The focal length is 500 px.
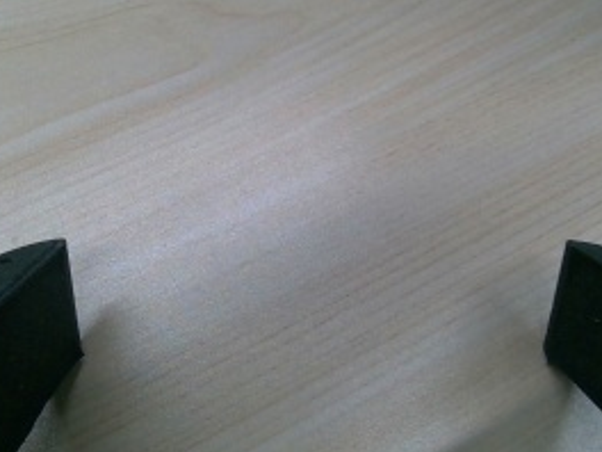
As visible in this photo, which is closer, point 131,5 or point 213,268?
point 213,268

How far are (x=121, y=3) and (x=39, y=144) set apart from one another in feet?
0.202

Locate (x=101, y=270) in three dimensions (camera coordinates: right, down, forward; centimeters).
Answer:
(-4.9, 1.1, 11.7)

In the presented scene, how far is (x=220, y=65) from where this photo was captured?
152mm

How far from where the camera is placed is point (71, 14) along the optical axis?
16.0 centimetres

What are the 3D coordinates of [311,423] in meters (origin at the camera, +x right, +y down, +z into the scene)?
(0.002, 0.042, 0.104)

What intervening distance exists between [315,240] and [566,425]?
6.8cm

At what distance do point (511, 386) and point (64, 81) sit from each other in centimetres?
14.6

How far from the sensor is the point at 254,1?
0.168 metres

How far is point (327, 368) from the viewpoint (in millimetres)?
110

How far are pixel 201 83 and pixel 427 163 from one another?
0.230ft

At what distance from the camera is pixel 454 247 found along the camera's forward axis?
12.7 cm

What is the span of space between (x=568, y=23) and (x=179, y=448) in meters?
0.175

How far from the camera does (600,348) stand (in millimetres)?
81

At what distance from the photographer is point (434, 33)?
0.165 metres

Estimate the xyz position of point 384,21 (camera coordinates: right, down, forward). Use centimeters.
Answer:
(2.7, -6.7, 16.6)

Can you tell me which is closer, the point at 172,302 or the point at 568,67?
the point at 172,302

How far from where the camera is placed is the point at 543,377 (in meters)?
0.112

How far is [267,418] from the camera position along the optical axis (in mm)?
104

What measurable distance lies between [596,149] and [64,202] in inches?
5.78
